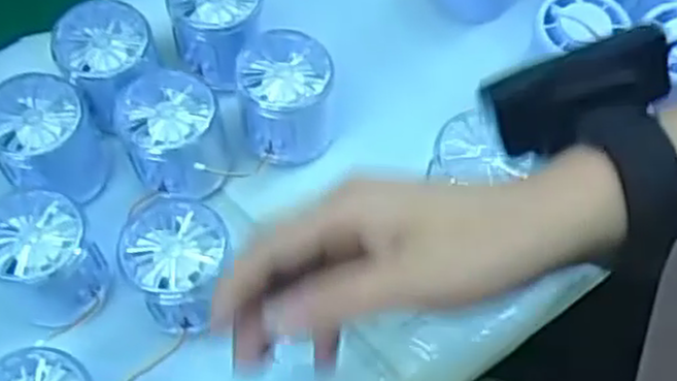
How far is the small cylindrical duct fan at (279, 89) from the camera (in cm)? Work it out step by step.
Endpoints: (285, 29), (285, 166)
Physical span: about 8.0 cm
Span in the image = 166 - 29 = 137 px
Focal length: about 790 px
Depth = focal length * physical span / span in the image = 790 * 8.0 / 137 = 46.1 cm
